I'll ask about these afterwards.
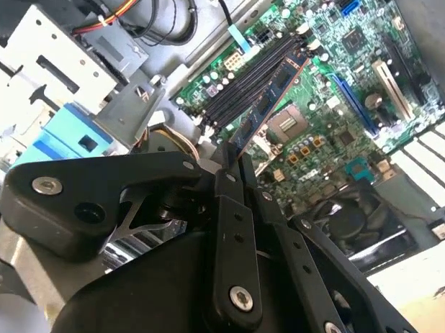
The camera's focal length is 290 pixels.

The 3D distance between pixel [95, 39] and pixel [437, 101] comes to 0.394 m.
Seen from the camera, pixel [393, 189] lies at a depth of 0.342 m.
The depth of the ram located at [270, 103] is 0.142 m.
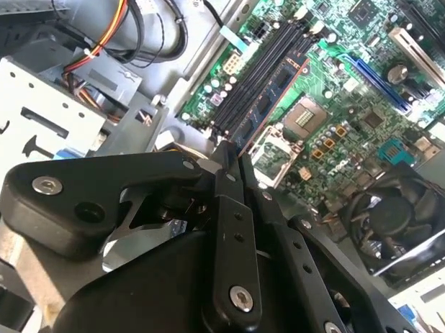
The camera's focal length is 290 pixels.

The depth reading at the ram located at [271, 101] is 0.141 m.
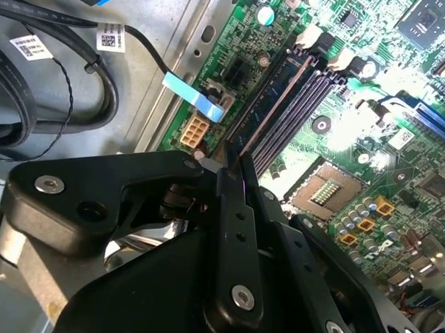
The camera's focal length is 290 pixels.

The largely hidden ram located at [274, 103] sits 0.159 m from the camera.
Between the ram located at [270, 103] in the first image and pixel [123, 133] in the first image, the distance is 0.128 m.
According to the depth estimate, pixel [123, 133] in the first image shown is 0.221 m from the camera.
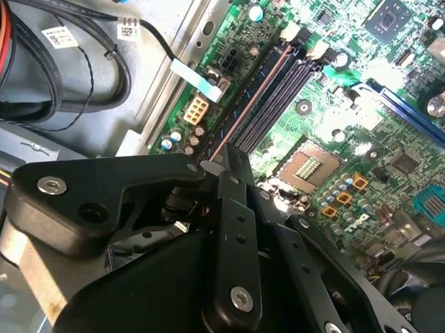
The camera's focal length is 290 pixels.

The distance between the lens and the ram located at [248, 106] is 0.175 m.
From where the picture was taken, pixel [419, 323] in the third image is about 0.201 m away.
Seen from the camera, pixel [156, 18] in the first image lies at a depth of 0.288 m.
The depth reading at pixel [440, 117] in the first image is 0.357 m.
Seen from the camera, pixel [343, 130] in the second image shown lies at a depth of 0.333 m.
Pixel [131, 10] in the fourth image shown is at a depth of 0.184 m.
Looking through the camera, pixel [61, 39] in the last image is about 0.187 m away.
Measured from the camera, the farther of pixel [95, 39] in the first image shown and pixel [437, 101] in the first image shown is pixel [437, 101] in the first image shown.
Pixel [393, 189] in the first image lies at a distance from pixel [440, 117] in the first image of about 0.115 m.
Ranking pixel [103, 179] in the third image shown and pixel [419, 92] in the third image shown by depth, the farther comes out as pixel [419, 92] in the third image shown.
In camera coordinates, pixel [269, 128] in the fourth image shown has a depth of 0.210 m.
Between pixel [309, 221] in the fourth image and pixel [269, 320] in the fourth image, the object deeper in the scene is pixel [309, 221] in the fourth image.
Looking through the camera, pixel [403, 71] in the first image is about 0.323 m away.
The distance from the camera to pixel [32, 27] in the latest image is 0.188 m.
